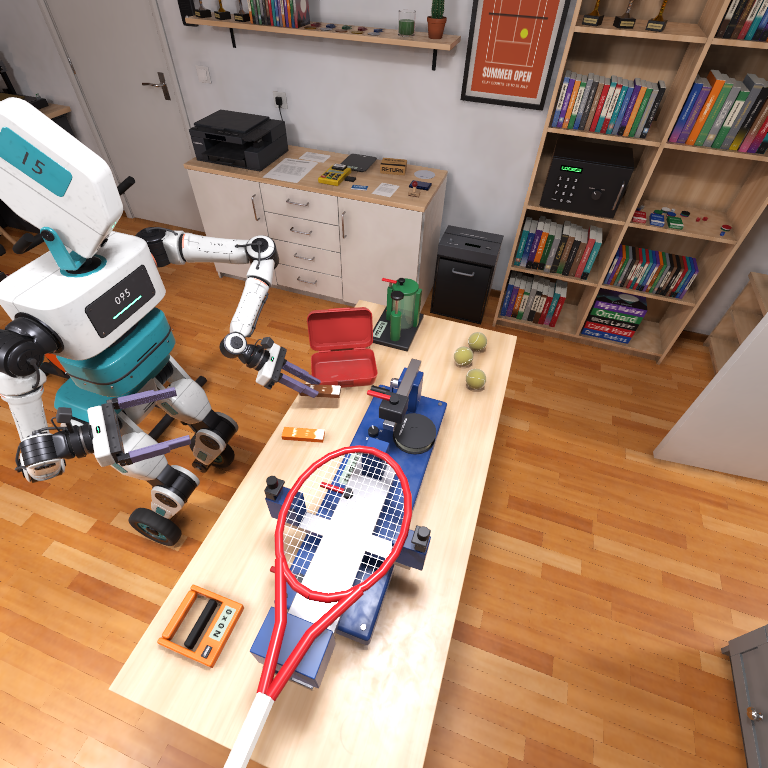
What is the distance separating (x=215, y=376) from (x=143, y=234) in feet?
4.351

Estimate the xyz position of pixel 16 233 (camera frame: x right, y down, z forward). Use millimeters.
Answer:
(-2877, -1178, 3483)

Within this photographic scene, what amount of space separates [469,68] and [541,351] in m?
1.547

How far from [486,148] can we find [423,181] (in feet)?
1.258

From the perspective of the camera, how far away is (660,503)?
2023 millimetres

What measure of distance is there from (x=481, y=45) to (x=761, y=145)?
4.238 feet

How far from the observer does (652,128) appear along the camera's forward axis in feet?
6.642

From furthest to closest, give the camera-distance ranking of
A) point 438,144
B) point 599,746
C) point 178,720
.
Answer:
1. point 438,144
2. point 599,746
3. point 178,720

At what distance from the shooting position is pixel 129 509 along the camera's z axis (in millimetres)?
1944

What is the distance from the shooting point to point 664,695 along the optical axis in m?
1.528

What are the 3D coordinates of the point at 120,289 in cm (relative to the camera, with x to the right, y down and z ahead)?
(-65.2, -23.4, 110.0)

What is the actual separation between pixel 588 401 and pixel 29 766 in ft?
8.786

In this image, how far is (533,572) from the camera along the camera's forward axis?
5.906 ft

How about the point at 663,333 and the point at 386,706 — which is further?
the point at 663,333

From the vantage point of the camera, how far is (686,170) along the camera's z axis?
2193 mm

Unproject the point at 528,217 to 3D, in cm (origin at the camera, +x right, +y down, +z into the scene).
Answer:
(80.5, -92.8, 247.9)

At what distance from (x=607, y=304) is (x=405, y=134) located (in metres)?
1.497

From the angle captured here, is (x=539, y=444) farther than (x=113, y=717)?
Yes

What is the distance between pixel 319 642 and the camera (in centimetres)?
75.1

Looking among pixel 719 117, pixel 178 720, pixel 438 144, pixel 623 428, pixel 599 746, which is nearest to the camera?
pixel 178 720

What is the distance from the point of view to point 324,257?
2686 mm

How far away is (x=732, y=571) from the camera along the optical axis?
1.822 metres

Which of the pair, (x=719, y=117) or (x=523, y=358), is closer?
(x=719, y=117)
